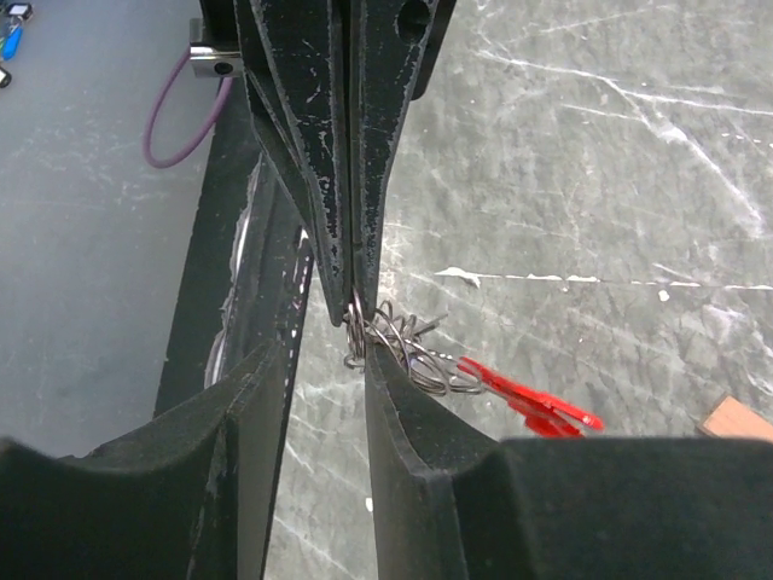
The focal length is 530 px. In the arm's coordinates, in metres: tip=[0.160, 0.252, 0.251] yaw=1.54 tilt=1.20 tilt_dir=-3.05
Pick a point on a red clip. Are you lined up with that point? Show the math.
Red clip: pixel (547, 411)
Spot straight below the gripper: (439, 414)
Error right in the image ~ 0.073 m
Error up in the image ~ 0.000 m
Image right, in the arm's axes = (cos(yaw), sin(yaw)) = (cos(1.54), sin(1.54)) = (0.031, 1.000)
Image up, in the arm's axes = (-sin(yaw), cos(yaw)) = (-1.000, 0.031)
Move = error right * image right + error up * image up = 0.073 * (0.031, 1.000) + 0.000 * (-1.000, 0.031) = (0.002, 0.073) m
New position = tip + move = (0.160, 0.252) + (0.002, 0.073) = (0.162, 0.325) m
Length of the move = sqrt(0.002**2 + 0.073**2) = 0.073 m
Lined up (within 0.02 m)? 0.073 >= 0.02, so no
